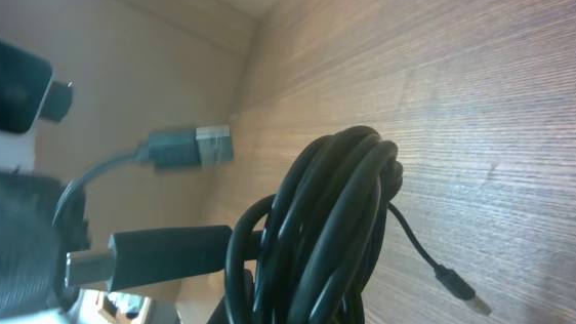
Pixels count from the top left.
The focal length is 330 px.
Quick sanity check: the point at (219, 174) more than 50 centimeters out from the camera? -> Yes
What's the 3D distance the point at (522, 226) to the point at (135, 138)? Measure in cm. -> 80.1 centimeters
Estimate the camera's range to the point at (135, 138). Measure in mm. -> 806 millimeters
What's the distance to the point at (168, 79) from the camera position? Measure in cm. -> 82.9 centimeters
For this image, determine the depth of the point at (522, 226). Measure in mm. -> 202 millimeters
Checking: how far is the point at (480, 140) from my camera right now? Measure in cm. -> 24.1 centimeters
